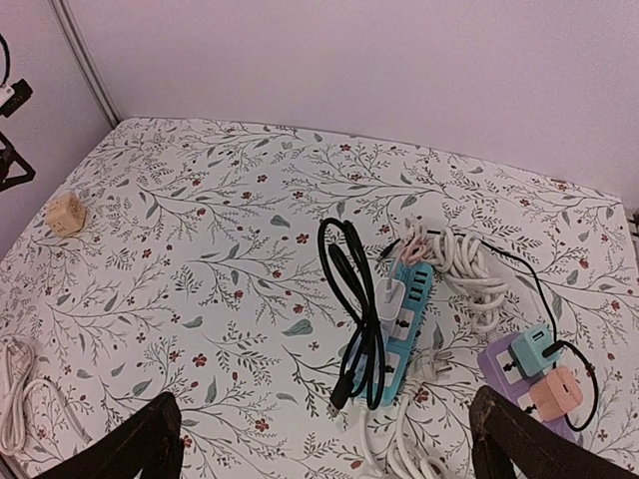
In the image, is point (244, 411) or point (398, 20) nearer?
point (244, 411)

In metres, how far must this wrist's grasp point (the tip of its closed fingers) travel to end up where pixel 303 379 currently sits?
0.26

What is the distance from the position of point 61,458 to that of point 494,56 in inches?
30.14

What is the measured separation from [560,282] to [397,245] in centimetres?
22.2

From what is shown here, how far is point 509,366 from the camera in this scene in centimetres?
28.2

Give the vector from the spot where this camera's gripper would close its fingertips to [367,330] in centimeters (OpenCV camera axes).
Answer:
(3.3, 1.5, 14.5)

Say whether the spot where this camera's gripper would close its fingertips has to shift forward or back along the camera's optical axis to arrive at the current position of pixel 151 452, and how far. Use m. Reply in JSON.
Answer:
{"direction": "back", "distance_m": 0.020}

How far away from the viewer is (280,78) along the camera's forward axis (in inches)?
20.84

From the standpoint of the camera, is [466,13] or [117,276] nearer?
[466,13]

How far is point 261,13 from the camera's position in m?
0.44

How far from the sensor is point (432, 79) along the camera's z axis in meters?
0.43

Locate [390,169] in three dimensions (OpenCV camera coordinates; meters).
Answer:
(0.107, -0.105, 0.508)

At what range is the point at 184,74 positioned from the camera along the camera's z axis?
585 mm

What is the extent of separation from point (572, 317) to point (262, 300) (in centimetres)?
38.1

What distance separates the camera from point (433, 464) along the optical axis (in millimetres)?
257

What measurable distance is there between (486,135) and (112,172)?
0.70 metres

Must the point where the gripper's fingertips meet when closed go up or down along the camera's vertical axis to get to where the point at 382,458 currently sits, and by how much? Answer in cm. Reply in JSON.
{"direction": "down", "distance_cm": 15.8}

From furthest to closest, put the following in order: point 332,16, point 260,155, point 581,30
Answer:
point 260,155 > point 332,16 > point 581,30

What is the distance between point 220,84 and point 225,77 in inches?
0.85

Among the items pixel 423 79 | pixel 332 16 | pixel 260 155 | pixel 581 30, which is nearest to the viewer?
pixel 581 30

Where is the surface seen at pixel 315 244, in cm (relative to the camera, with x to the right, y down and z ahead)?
(-0.8, 1.0, 43.6)

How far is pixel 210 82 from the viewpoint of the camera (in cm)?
58.3

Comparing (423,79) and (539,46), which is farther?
(423,79)

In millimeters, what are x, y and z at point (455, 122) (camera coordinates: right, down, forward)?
(206, -176, 473)

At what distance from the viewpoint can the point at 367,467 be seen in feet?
0.89

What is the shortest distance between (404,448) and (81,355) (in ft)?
1.37

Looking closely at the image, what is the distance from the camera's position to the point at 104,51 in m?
0.59
